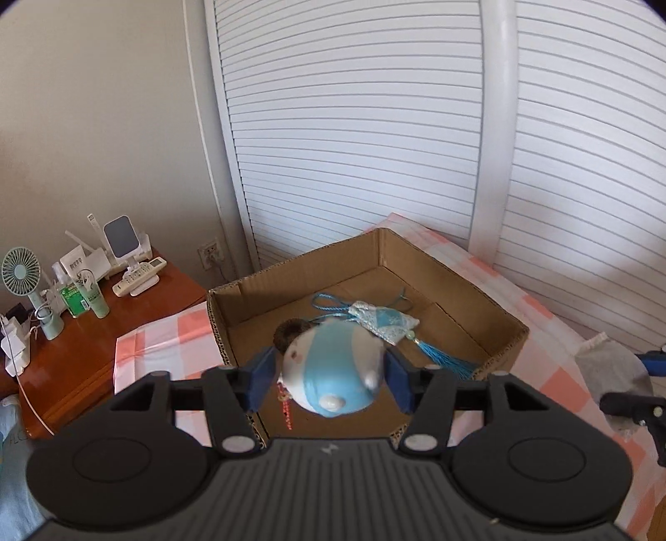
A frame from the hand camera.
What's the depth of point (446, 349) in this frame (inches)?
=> 12.5 inches
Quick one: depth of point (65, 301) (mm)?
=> 485 millimeters
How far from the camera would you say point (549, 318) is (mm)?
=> 341 millimeters
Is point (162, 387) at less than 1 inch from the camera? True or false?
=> false
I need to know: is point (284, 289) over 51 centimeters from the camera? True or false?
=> false
